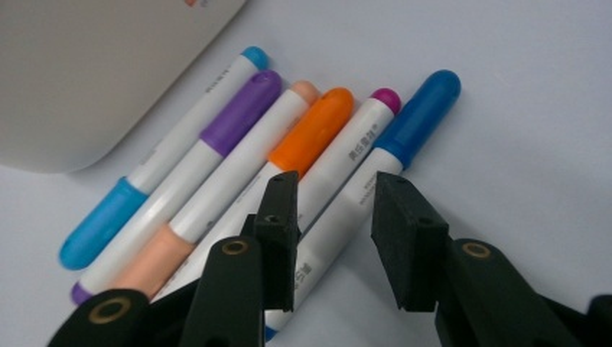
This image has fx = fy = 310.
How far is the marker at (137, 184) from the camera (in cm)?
14.3
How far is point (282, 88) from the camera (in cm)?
16.1
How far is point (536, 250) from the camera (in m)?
0.121
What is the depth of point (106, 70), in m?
0.130
